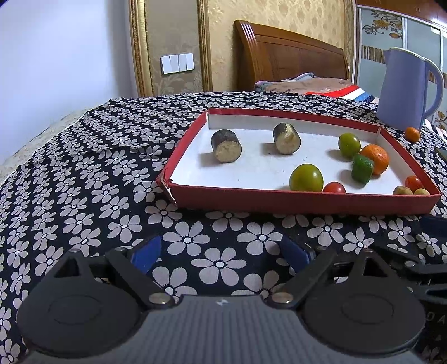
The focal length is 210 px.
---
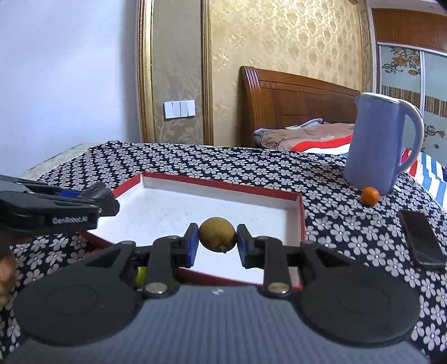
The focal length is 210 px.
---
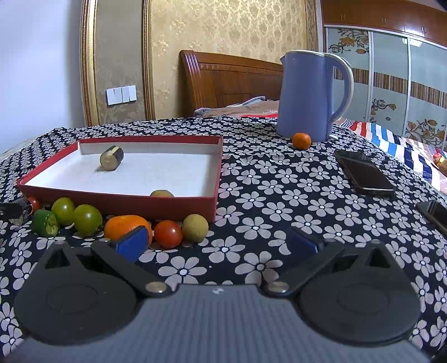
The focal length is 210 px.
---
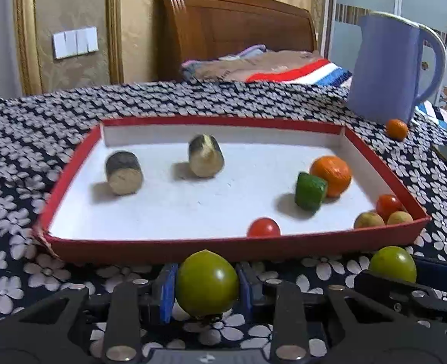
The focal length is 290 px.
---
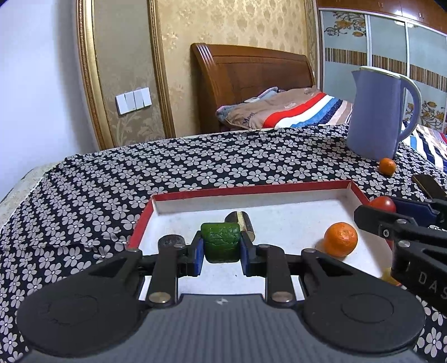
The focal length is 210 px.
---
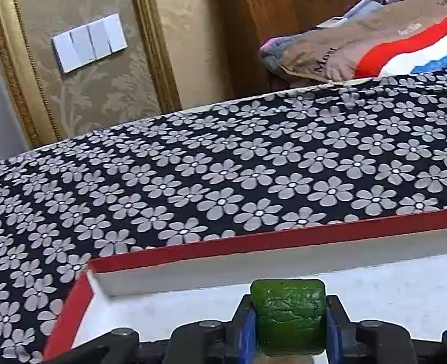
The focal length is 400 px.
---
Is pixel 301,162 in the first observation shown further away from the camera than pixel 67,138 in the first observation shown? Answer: no
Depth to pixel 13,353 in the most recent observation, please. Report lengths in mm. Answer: 240
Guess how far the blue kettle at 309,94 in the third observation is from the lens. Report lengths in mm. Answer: 445
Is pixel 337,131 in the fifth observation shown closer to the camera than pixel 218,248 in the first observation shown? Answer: no
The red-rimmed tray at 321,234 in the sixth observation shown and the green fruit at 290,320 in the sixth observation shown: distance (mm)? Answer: 109
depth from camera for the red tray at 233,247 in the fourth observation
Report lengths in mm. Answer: 189
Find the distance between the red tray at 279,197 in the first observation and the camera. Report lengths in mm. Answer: 169
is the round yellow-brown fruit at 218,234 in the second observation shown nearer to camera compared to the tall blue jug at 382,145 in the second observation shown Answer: yes
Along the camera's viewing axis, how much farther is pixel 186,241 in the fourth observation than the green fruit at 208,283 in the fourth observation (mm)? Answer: 47
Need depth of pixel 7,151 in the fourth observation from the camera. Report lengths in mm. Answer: 338
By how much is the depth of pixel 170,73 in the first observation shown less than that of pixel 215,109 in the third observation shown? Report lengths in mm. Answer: 416
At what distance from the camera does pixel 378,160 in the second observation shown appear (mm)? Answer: 381
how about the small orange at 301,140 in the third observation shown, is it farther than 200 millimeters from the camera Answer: yes
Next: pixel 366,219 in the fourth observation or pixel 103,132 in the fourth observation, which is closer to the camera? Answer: pixel 366,219 in the fourth observation
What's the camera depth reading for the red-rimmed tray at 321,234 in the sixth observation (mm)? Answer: 233
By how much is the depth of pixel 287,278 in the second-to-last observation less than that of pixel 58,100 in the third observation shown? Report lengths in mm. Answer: 762
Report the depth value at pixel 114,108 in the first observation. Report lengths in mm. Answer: 538
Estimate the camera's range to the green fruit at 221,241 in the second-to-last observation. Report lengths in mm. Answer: 135
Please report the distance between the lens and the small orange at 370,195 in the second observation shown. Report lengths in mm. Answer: 347
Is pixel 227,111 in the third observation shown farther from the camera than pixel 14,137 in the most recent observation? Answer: yes
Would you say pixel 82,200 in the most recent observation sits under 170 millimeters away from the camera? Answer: no
